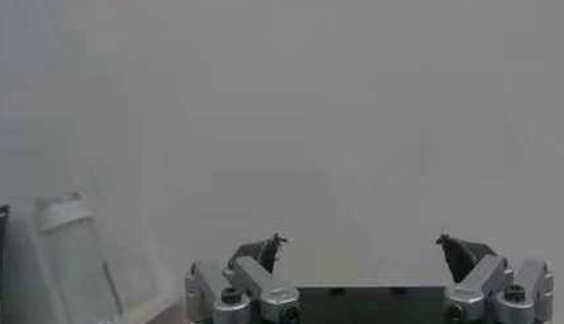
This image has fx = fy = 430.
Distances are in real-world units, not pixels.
How far from the spot at pixel (52, 299) is the spot at pixel (319, 146)? Use a full sentence.
Answer: Measured point to point, the spot at pixel (319, 146) and the spot at pixel (52, 299) are 493 mm apart.
between the spot at pixel (267, 106) and the spot at pixel (52, 299) which is further from camera
Use a full sentence.
Answer: Comparing the spot at pixel (52, 299) and the spot at pixel (267, 106), the more distant object is the spot at pixel (52, 299).
need distance the spot at pixel (375, 193) to the spot at pixel (89, 227)
Use a full sentence.
Answer: A string stretched from the spot at pixel (375, 193) to the spot at pixel (89, 227) would measure 395 mm.
How far is the spot at pixel (78, 162) from me, looking through this camera? Use a full sentence.
Answer: Looking through the camera, the spot at pixel (78, 162) is about 704 mm away.
please estimate depth for the spot at pixel (319, 146)
Use a full sentence.
Answer: The camera depth at the spot at pixel (319, 146) is 616 mm.
Answer this for the image: the spot at pixel (560, 60) closer to the camera than the spot at pixel (89, 227)? Answer yes or no.
Answer: Yes.
How far does the camera sit from the spot at pixel (375, 193)? Use a full sentence.
Answer: From the lens, the spot at pixel (375, 193) is about 605 mm away.
